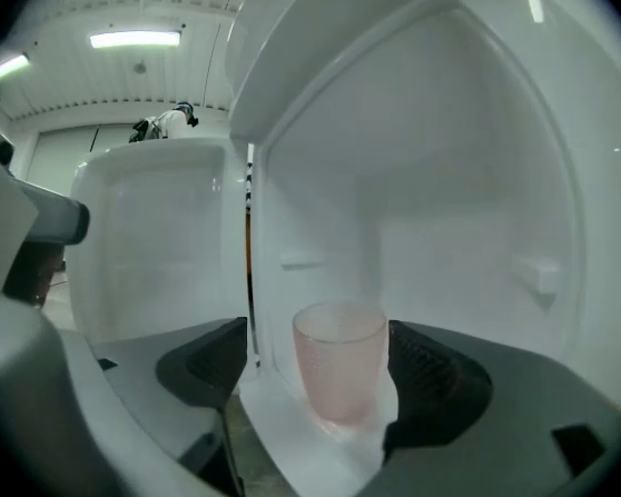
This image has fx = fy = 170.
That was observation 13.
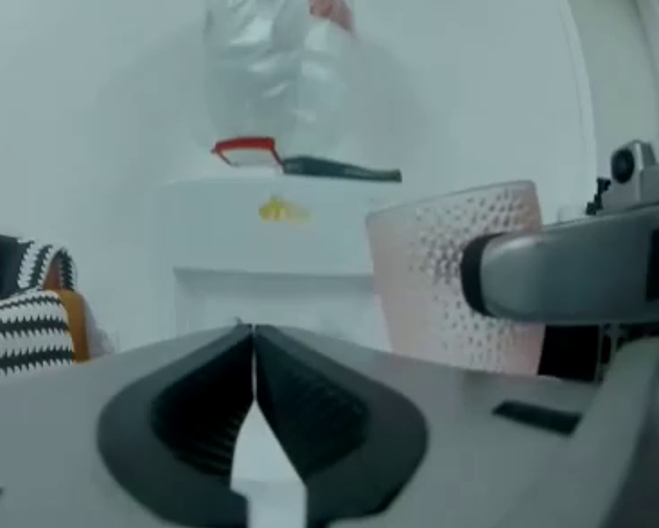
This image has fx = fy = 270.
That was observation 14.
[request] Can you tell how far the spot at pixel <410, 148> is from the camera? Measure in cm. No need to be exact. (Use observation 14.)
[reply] About 60cm.
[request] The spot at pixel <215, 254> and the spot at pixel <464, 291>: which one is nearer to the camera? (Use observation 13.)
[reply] The spot at pixel <464, 291>.
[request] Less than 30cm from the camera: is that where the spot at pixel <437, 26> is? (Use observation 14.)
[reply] No.
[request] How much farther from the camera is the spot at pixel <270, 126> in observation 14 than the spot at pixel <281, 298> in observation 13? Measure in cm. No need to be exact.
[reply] 8cm.
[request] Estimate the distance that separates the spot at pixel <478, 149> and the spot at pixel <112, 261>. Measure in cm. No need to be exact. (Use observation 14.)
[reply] About 96cm.
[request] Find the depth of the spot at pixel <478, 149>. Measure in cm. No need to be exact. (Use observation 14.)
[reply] About 64cm.
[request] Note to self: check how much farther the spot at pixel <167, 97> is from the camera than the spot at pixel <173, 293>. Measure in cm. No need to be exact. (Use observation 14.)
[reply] About 18cm.
